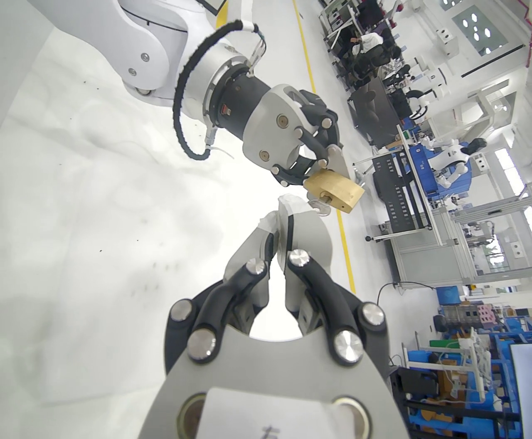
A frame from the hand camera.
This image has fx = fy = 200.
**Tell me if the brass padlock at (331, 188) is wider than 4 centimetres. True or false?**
false

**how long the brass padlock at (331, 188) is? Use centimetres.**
4.8 centimetres

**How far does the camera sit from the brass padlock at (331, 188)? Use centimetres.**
17.6 centimetres

